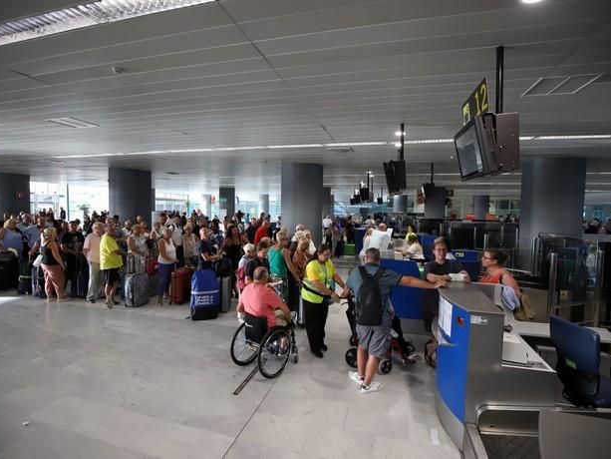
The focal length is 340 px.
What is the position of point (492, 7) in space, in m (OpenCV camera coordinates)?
(1.39, -1.64, 2.54)

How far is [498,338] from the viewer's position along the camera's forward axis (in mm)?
2655

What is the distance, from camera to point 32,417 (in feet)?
10.2

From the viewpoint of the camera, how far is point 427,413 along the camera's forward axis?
3351 millimetres

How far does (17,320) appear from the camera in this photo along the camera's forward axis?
18.6 feet

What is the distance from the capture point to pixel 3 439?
281 centimetres

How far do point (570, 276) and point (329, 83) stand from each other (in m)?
5.09

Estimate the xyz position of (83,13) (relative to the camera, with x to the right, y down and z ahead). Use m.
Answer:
(-1.81, -1.76, 2.73)

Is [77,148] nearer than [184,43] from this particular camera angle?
No

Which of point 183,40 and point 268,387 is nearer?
point 183,40

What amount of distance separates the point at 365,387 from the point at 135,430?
2289 millimetres

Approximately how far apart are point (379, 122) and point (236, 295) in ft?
15.5

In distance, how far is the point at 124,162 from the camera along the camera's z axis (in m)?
11.9

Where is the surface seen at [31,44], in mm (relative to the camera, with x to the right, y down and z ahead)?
(-2638, -1778, 3220)

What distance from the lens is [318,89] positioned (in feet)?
14.5

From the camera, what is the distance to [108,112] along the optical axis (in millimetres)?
5577

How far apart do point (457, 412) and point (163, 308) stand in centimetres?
548

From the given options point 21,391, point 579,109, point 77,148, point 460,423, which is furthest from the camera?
point 77,148

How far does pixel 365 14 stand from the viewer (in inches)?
105

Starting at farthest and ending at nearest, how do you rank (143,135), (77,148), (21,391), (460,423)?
1. (77,148)
2. (143,135)
3. (21,391)
4. (460,423)

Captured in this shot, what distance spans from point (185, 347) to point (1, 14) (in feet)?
13.3

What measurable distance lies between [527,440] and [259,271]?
277 centimetres
